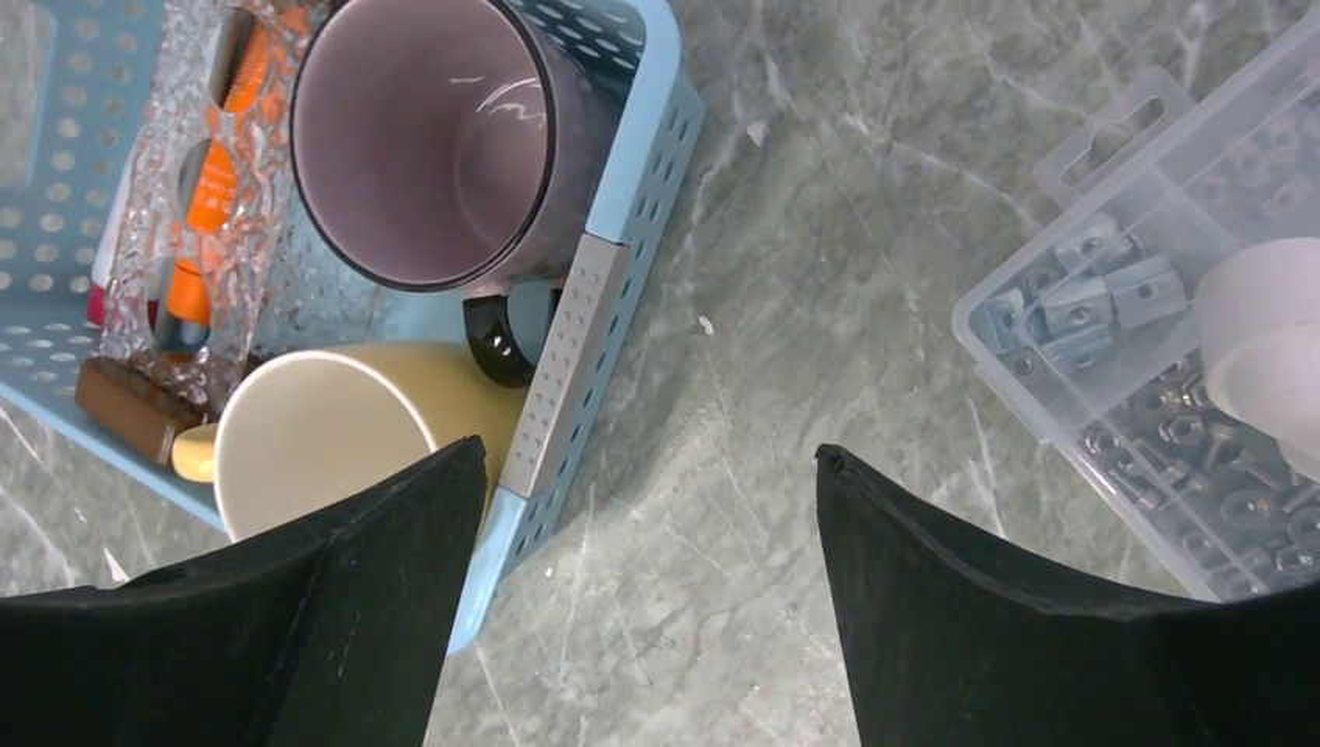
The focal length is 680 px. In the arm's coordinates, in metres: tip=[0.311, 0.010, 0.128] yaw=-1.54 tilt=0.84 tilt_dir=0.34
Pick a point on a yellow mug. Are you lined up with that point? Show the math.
Yellow mug: at (326, 436)
Spot straight below the gripper: (759, 394)
Gap right in the image ≈ -0.124 m
Gap up in the image ≈ -0.008 m
Image right, in the arm's axes = (cos(yaw), sin(yaw)) = (cos(-1.54), sin(-1.54)) = (0.031, -1.000)
Image up, in the arm's axes = (-sin(yaw), cos(yaw)) = (1.000, 0.031)
Move = gap right · image right + gap up · image up = -0.124 · (0.031, -1.000) + (-0.008) · (1.000, 0.031) = (-0.012, 0.124) m
New position = tip + move = (0.311, 0.010) + (-0.012, 0.124) = (0.299, 0.134) m
Length of the move = √((-0.012)² + 0.124²) = 0.125 m
Lined up (within 0.02 m)? 0.125 ≥ 0.02, so no
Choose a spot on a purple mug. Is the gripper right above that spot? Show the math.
Purple mug: at (421, 140)
Spot straight below the gripper: (759, 394)
Gap right in the image ≈ -0.114 m
Gap up in the image ≈ 0.094 m
Image right, in the arm's axes = (cos(yaw), sin(yaw)) = (cos(-1.54), sin(-1.54)) = (0.031, -1.000)
Image up, in the arm's axes = (-sin(yaw), cos(yaw)) = (1.000, 0.031)
Move = gap right · image right + gap up · image up = -0.114 · (0.031, -1.000) + 0.094 · (1.000, 0.031) = (0.090, 0.117) m
New position = tip + move = (0.311, 0.010) + (0.090, 0.117) = (0.401, 0.127) m
Length of the move = √(0.090² + 0.117²) = 0.148 m
Lined up (within 0.02 m)? 0.148 ≥ 0.02, so no
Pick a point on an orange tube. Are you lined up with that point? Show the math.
Orange tube: at (195, 280)
Spot straight below the gripper: (759, 394)
Gap right in the image ≈ -0.197 m
Gap up in the image ≈ 0.044 m
Image right, in the arm's axes = (cos(yaw), sin(yaw)) = (cos(-1.54), sin(-1.54)) = (0.031, -1.000)
Image up, in the arm's axes = (-sin(yaw), cos(yaw)) = (1.000, 0.031)
Move = gap right · image right + gap up · image up = -0.197 · (0.031, -1.000) + 0.044 · (1.000, 0.031) = (0.038, 0.198) m
New position = tip + move = (0.311, 0.010) + (0.038, 0.198) = (0.349, 0.208) m
Length of the move = √(0.038² + 0.198²) = 0.202 m
Lined up (within 0.02 m)? 0.202 ≥ 0.02, so no
